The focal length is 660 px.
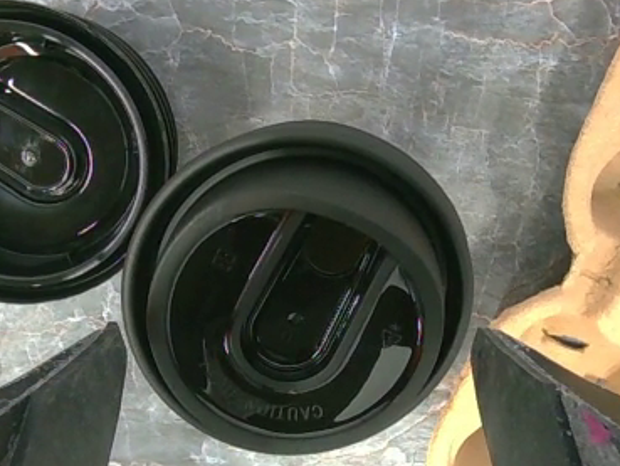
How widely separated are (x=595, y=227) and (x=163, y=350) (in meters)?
0.155

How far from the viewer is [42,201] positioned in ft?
0.703

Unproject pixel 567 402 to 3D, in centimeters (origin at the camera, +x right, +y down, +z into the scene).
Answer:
(3.9, 2.6, 9.9)

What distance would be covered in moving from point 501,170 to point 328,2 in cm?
9.1

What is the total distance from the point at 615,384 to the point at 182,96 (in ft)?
0.694

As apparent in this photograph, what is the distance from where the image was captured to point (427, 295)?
5.78 inches

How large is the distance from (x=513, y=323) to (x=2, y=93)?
7.19 inches

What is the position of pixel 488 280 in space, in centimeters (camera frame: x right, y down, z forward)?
(7.2, 1.9, 26.8)

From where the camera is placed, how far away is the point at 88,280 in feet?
0.671

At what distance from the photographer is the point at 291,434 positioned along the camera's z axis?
16.3 centimetres

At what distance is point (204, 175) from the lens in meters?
0.155

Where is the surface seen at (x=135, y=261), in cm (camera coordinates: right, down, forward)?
(-4.3, 0.7, 16.0)

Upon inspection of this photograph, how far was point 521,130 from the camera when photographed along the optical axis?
0.253 m

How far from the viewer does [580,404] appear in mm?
97

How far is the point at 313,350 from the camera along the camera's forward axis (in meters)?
0.156

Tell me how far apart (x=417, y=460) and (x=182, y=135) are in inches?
6.76

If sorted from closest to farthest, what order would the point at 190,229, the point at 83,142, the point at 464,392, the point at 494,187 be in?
the point at 190,229 → the point at 83,142 → the point at 464,392 → the point at 494,187

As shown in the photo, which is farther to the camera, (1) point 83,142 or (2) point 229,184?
(1) point 83,142

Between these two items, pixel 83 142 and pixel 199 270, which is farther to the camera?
pixel 83 142

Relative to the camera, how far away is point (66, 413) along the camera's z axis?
112 mm

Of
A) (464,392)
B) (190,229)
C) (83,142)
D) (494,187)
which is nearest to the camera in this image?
(190,229)

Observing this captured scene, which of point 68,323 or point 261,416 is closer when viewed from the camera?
point 261,416

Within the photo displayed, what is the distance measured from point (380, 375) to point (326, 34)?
13.5 cm
